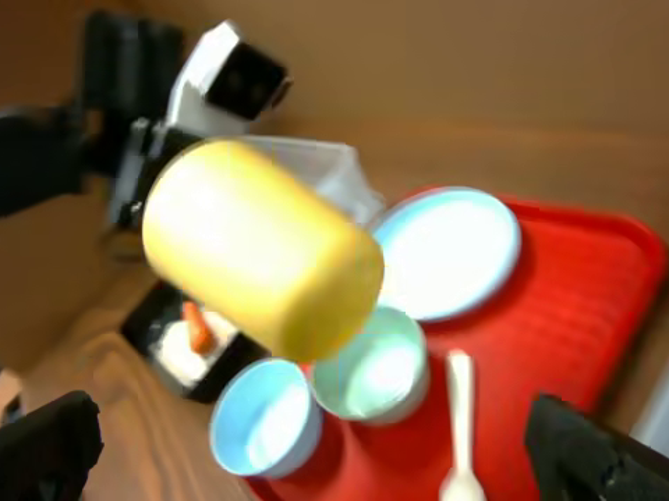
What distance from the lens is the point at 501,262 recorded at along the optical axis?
0.459 metres

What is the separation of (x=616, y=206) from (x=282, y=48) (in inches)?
23.77

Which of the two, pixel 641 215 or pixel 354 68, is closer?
pixel 641 215

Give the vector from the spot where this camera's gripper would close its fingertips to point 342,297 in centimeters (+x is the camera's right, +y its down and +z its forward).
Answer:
(0.8, -1.7, 7.5)

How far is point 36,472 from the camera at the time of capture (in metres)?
0.073

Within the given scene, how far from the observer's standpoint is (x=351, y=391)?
0.461m

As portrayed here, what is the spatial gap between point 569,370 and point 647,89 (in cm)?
29.5

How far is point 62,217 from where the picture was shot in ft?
2.638

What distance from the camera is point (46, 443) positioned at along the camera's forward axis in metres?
0.074

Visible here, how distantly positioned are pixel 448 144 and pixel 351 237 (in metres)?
0.531

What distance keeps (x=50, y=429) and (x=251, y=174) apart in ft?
0.414

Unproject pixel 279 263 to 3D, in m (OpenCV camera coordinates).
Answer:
(-0.020, 0.005, 0.160)

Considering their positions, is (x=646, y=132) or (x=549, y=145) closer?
(x=646, y=132)

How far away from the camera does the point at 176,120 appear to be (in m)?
0.248

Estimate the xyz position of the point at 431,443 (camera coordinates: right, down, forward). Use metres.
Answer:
(0.083, 0.166, 0.392)

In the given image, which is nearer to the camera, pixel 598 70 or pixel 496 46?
pixel 598 70

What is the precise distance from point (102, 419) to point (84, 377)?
0.129 metres

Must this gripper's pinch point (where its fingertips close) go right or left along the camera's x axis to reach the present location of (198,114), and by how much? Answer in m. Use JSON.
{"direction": "left", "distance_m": 0.073}

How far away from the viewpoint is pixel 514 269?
0.462m

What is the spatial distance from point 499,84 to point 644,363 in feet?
1.207

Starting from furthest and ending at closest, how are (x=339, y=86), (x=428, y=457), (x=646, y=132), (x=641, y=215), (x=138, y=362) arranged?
1. (x=339, y=86)
2. (x=138, y=362)
3. (x=646, y=132)
4. (x=641, y=215)
5. (x=428, y=457)

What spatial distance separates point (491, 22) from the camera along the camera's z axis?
0.509 metres

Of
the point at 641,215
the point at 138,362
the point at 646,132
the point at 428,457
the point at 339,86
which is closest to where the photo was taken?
the point at 428,457

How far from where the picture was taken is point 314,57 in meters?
0.775

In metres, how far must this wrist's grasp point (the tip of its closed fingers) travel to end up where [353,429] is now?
0.370

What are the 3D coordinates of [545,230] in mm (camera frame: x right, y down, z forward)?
(216, -21, 473)

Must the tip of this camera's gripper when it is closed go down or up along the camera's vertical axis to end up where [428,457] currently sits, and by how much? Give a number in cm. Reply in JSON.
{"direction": "down", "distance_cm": 14.0}
